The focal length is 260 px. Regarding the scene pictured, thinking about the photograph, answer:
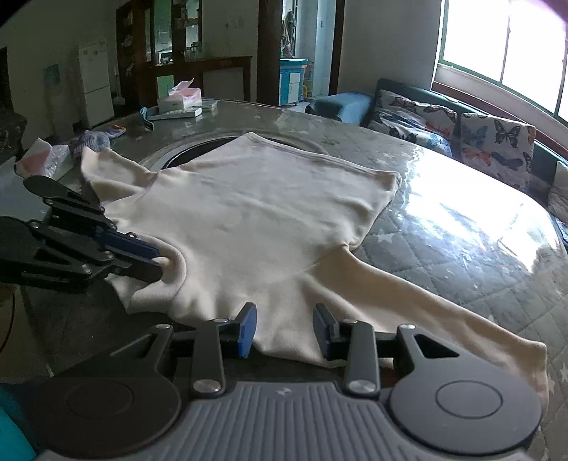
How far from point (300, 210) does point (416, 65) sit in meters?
2.12

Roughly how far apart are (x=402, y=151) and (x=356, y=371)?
0.52 meters

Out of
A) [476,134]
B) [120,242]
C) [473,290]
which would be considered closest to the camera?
[120,242]

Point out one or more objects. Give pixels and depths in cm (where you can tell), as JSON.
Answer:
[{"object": "dark round inset", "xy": [192, 155]}, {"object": "tissue box", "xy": [179, 99], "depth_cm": 59.2}, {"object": "crumpled cloth", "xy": [94, 139], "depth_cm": 39.2}]

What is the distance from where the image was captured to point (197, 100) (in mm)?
663

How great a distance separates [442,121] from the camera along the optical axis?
1471 millimetres

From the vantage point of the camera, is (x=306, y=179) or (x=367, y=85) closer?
(x=306, y=179)

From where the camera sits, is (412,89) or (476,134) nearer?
(476,134)

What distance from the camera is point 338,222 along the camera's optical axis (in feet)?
0.88

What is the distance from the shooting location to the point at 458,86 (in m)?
1.74

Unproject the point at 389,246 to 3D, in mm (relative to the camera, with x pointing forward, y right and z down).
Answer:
(255, 106, -1)

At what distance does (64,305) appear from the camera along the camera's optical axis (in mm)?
173

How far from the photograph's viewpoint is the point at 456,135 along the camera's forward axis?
147.8cm

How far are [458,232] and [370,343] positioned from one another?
0.941ft

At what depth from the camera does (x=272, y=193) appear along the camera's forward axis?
315 mm

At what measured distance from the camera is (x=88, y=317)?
0.17 metres

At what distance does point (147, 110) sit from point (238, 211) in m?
0.59

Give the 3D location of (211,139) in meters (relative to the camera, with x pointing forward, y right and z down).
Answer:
(0.458, -0.142, -0.207)
